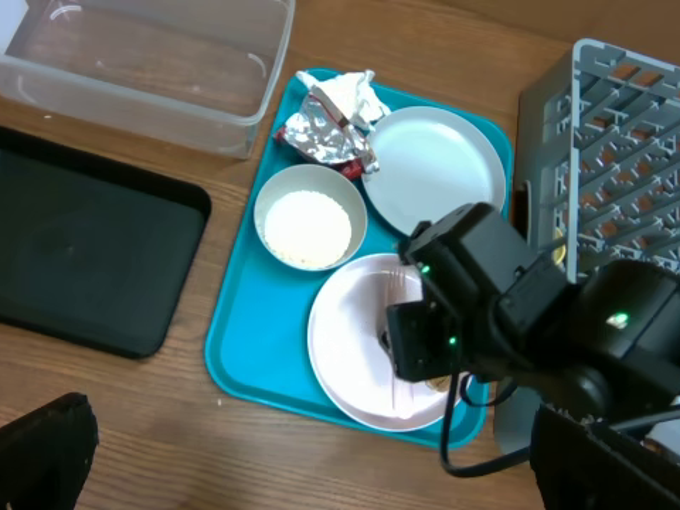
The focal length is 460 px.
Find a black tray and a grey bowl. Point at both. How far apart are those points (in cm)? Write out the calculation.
Black tray: at (44, 240), depth ≈ 47.9 cm
Grey bowl: at (302, 177), depth ≈ 51.5 cm
Difference across the image ≈ 27.8 cm
Depth difference = 51.5 - 47.9 = 3.6 cm
Total distance = sqrt(difference across the image^2 + depth difference^2) = sqrt(27.8^2 + 3.6^2) = 28.0 cm
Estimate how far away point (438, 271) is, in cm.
29.4
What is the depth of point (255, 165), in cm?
54.8
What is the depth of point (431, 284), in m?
0.306
